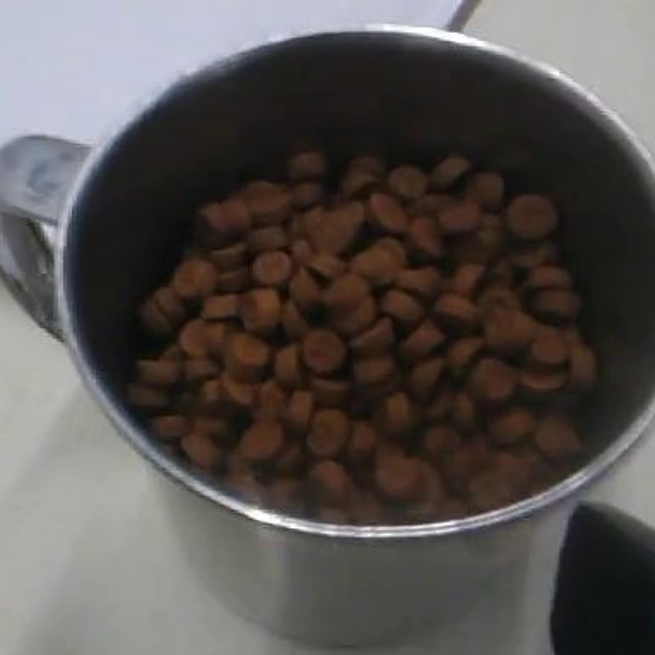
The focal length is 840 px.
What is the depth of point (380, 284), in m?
0.14
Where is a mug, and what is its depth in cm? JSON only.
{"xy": [416, 94], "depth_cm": 14.6}
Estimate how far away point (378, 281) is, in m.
0.14
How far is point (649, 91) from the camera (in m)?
0.22
